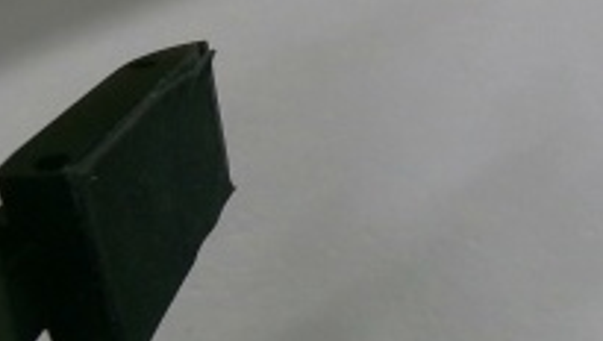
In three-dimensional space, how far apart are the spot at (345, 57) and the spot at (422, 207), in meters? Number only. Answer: 0.052
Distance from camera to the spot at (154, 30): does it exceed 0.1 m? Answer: yes
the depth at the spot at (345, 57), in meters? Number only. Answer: 0.186
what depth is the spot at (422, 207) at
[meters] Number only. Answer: 0.161
